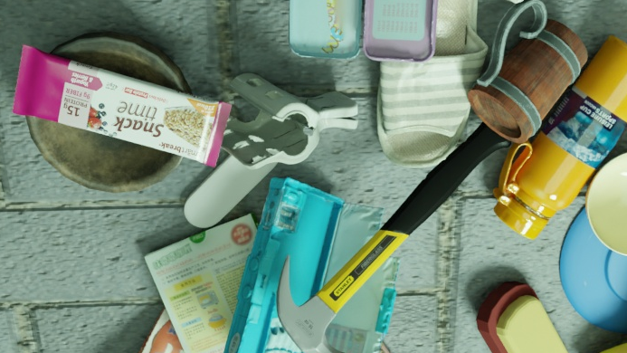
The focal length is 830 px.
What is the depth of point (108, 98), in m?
0.797
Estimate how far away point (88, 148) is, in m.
0.813
